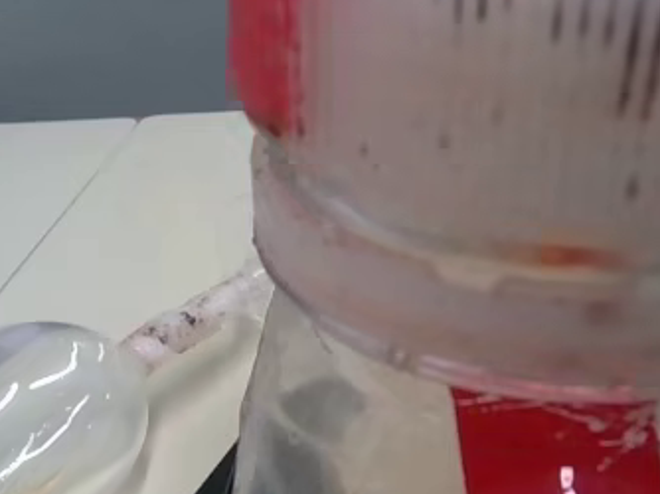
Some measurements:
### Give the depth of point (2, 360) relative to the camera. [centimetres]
24.5 cm.

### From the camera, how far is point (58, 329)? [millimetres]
260 mm.

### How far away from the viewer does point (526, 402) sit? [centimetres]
5.9 cm.

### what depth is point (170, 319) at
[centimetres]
28.4 cm.

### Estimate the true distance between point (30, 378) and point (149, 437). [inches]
2.6 in.

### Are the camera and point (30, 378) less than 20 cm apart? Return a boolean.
False

